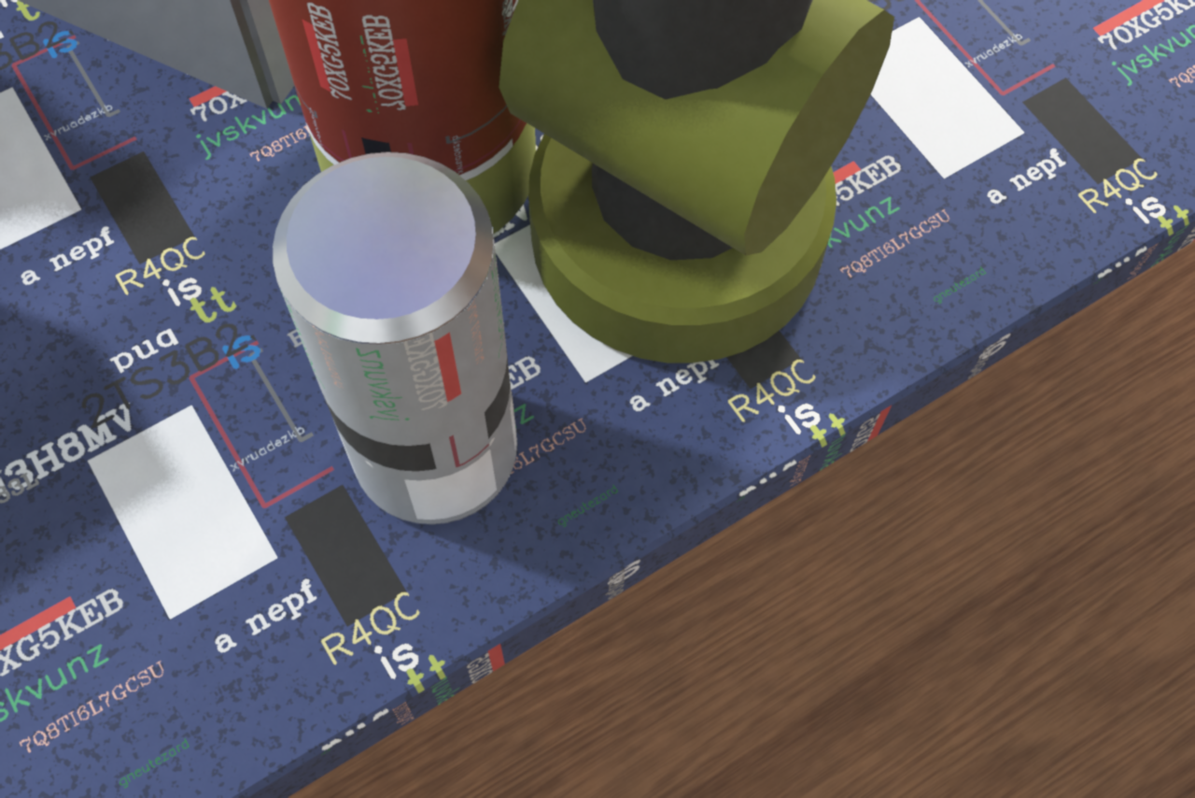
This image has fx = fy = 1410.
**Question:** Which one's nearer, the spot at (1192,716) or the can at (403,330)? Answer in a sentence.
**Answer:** Measured from the camera, the closer of the spot at (1192,716) and the can at (403,330) is the can at (403,330).

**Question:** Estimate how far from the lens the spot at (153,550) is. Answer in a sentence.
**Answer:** The distance from the camera to the spot at (153,550) is 44.2 cm.

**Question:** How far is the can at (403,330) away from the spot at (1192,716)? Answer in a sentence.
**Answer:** The straight-line distance between the can at (403,330) and the spot at (1192,716) is 125.6 cm.

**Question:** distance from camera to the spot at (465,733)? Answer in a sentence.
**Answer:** The distance between the lens and the spot at (465,733) is 135.6 cm.

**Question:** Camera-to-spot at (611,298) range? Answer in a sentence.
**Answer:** The spot at (611,298) has a depth from the camera of 44.3 cm.

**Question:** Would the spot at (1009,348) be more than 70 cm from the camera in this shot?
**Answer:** no

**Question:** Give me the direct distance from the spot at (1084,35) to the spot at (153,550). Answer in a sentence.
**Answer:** The straight-line distance between the spot at (1084,35) and the spot at (153,550) is 38.2 cm.

